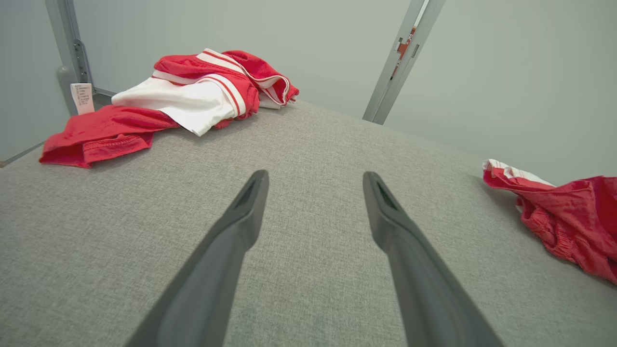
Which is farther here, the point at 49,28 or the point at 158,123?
the point at 49,28

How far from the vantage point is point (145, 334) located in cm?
4.8

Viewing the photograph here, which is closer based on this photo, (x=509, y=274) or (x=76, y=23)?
(x=509, y=274)

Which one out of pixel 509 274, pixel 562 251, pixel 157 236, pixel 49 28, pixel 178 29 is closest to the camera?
pixel 157 236

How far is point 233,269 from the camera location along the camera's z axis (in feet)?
0.234

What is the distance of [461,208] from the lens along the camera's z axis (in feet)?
0.956

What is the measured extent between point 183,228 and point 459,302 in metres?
0.193

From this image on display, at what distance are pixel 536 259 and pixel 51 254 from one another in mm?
450

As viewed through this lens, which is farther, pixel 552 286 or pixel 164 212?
pixel 552 286

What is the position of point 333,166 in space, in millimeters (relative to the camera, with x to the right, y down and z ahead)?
(32, 2, 294)

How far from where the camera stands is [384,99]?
0.740m

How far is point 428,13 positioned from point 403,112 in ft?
0.889

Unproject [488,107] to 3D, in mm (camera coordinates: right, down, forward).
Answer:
(550, -177, 705)

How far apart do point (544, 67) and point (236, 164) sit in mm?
863

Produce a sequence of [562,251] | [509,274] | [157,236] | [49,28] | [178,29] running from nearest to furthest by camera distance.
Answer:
[157,236]
[509,274]
[562,251]
[49,28]
[178,29]

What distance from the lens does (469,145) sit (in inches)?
30.79

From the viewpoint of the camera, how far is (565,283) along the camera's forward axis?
0.236 meters

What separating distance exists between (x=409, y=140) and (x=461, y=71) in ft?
1.338

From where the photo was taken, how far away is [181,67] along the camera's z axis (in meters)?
0.292

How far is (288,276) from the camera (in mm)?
180

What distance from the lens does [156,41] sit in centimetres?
73.9

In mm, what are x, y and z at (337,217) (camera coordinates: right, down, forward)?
(29, 51, 233)

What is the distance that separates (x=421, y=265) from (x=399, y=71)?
0.735 m
